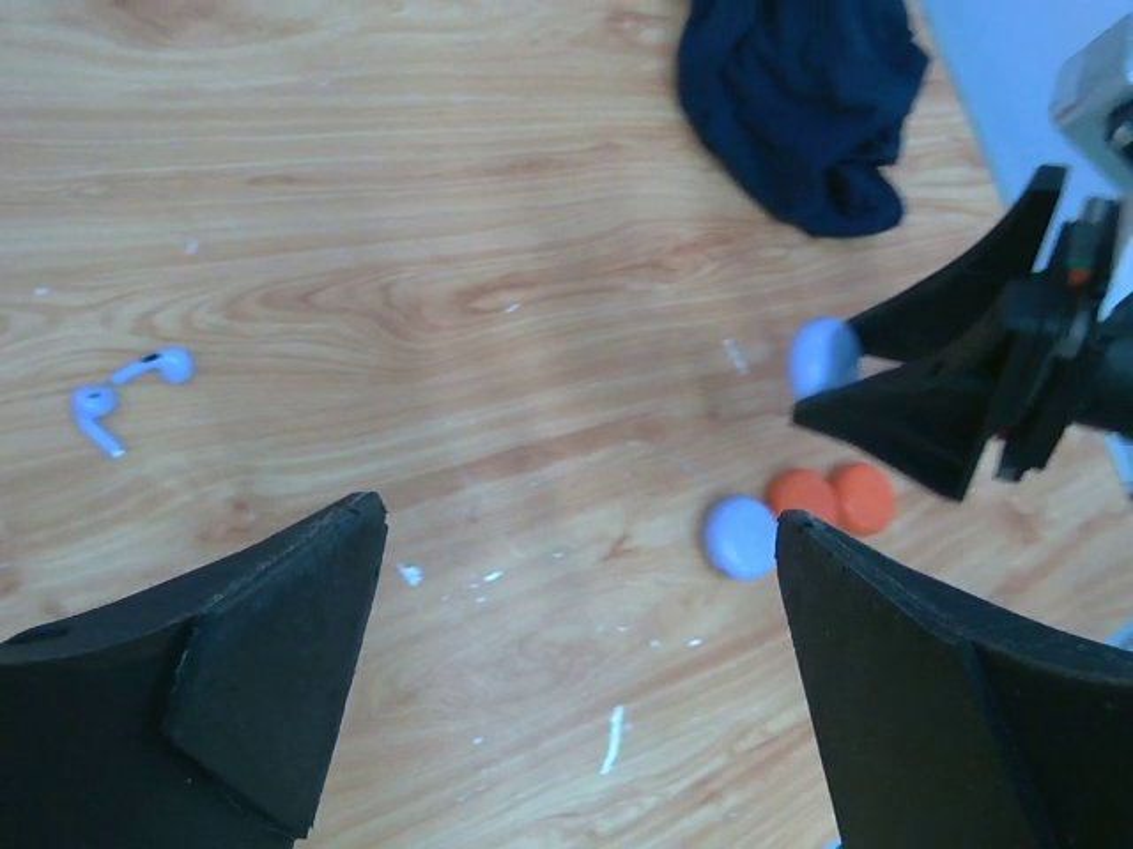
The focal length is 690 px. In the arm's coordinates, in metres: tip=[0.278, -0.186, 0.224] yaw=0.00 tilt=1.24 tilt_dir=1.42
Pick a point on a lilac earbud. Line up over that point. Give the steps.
Lilac earbud: pixel (92, 402)
Where the gripper would land: (402, 596)
Gap right in the image ≈ -0.142 m
Gap up in the image ≈ 0.070 m
Image right, in the arm's axes = (cos(yaw), sin(yaw)) = (cos(0.00), sin(0.00)) = (1.000, 0.000)
Image up, in the arm's axes = (-sin(yaw), cos(yaw)) = (0.000, 1.000)
Move = gap right × image right + gap up × image up = -0.142 × (1.000, 0.000) + 0.070 × (0.000, 1.000) = (-0.142, 0.070) m
New position = tip + move = (0.278, -0.186) + (-0.142, 0.070) = (0.136, -0.116) m
Distance to move = √((-0.142)² + 0.070²) = 0.158 m
Lined up to begin with (within 0.02 m)? 0.158 ≥ 0.02, so no
